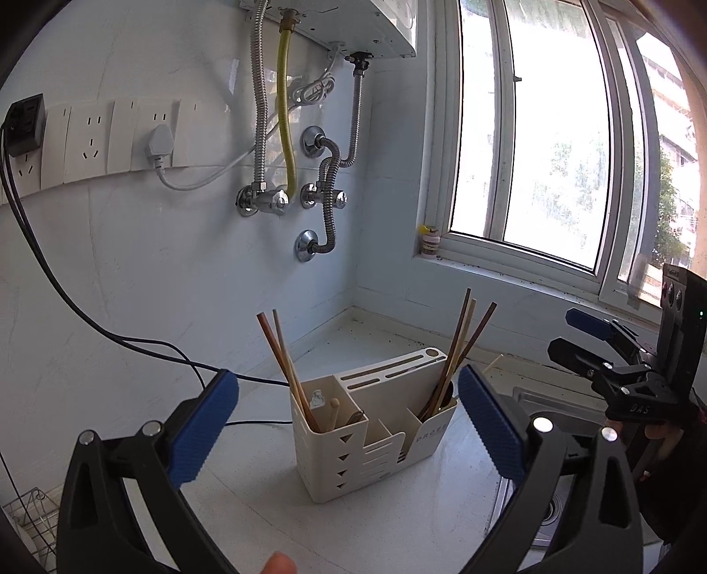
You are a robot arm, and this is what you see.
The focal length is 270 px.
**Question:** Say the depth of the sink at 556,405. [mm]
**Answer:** It's about 450 millimetres away.

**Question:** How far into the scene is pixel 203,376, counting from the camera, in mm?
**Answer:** 390 millimetres from the camera.

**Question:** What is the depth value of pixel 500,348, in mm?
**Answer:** Roughly 597 millimetres from the viewpoint.

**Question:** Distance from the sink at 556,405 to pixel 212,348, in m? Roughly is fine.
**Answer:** Roughly 0.73 metres in a straight line.

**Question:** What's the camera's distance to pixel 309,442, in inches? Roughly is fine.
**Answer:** Approximately 9 inches.

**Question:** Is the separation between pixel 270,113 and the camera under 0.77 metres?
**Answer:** yes

